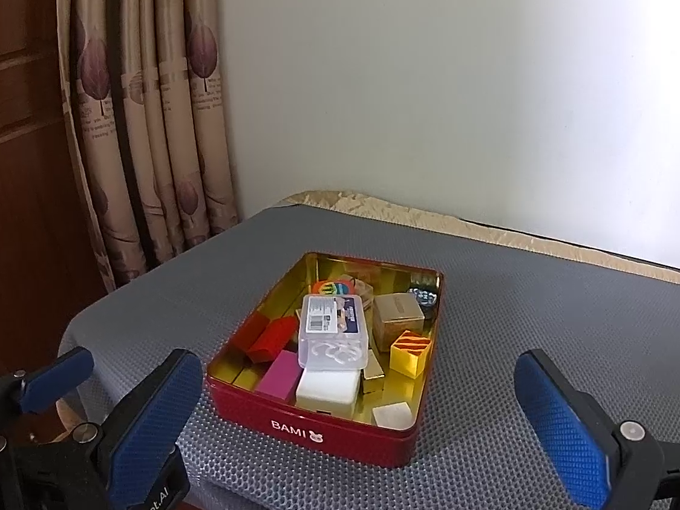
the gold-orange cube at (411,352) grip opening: 0.034 meters
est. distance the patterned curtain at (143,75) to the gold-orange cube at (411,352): 0.566 meters
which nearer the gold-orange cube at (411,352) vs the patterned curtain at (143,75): the gold-orange cube
